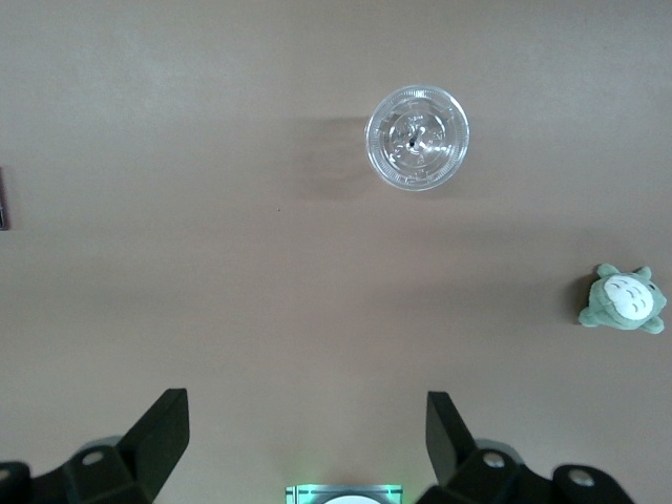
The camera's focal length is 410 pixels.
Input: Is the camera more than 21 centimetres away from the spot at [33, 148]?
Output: Yep
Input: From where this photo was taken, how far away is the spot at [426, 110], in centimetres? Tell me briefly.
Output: In camera coordinates, the spot at [426, 110] has a depth of 38.2 centimetres.
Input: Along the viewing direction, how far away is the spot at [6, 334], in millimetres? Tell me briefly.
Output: From the lens, the spot at [6, 334] is about 585 millimetres away.
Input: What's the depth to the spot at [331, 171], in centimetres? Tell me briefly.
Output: The estimated depth of the spot at [331, 171] from the camera is 53.1 centimetres.
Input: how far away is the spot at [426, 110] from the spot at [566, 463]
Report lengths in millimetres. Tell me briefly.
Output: The distance separating the spot at [566, 463] and the spot at [426, 110] is roughly 644 millimetres.
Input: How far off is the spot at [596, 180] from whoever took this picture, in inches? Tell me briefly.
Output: The camera is separated from the spot at [596, 180] by 21.4 inches.
